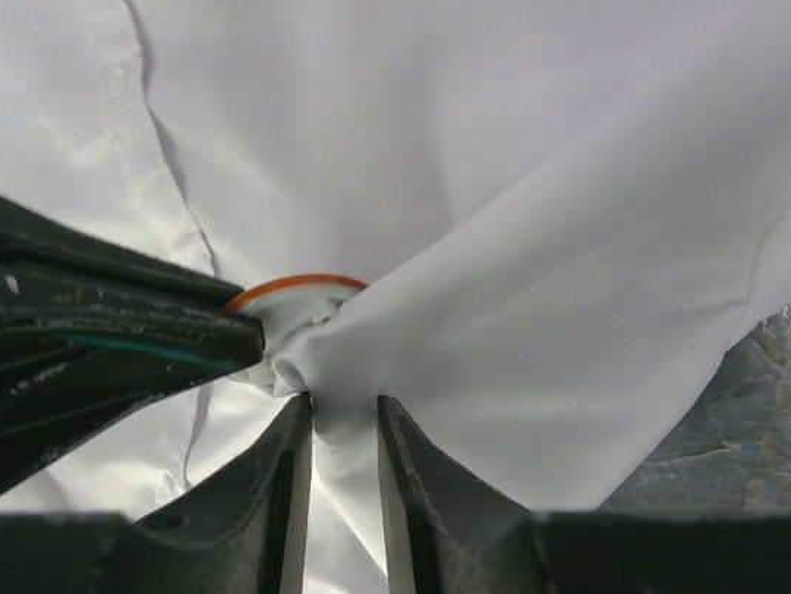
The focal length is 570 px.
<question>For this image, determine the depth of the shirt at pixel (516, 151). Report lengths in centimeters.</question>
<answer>About 14.9 centimeters.</answer>
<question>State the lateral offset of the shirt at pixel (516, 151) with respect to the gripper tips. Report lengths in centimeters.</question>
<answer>I'd say 4.5 centimeters right.</answer>
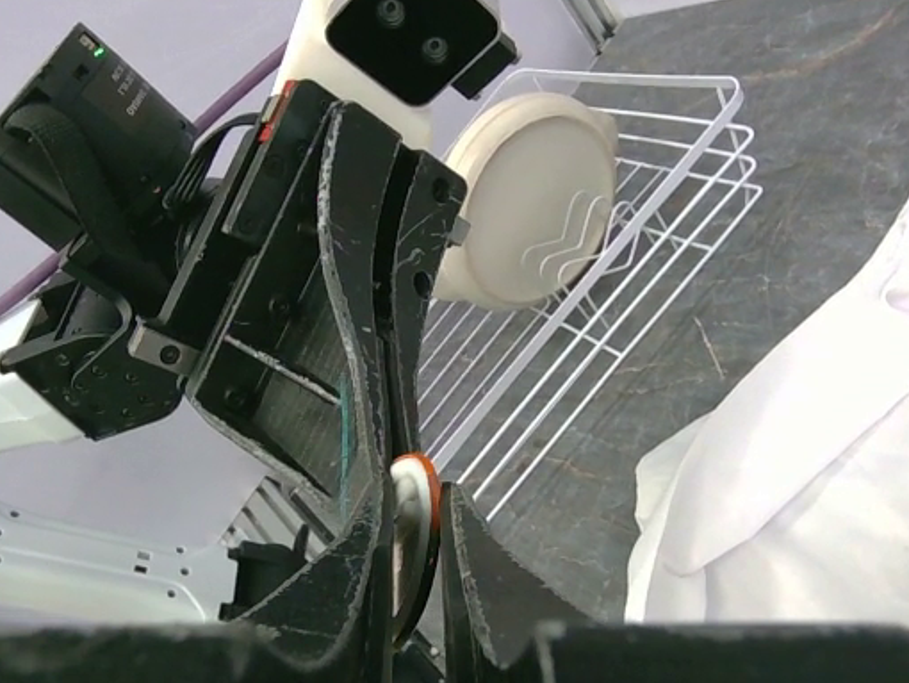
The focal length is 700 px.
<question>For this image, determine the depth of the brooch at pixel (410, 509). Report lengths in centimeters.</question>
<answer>About 14.8 centimeters.</answer>
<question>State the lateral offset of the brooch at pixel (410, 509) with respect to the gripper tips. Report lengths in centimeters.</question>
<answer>I'd say 0.2 centimeters left.</answer>
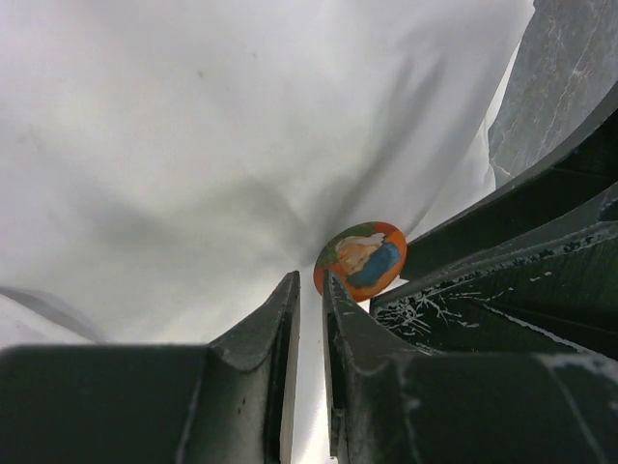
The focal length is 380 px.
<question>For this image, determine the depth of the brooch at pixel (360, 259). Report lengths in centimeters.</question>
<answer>About 15.6 centimeters.</answer>
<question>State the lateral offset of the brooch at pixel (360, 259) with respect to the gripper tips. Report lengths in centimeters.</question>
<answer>I'd say 2.1 centimeters right.</answer>
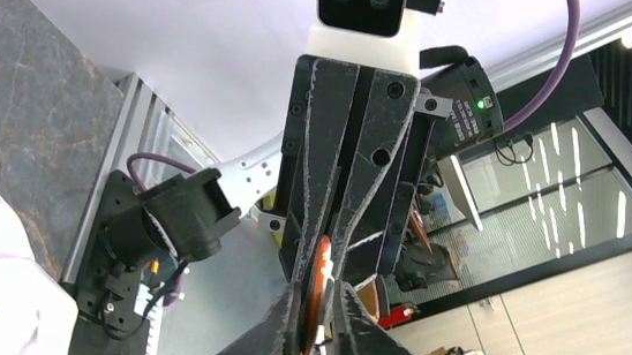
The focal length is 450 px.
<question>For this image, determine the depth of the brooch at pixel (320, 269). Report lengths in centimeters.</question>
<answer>About 15.2 centimeters.</answer>
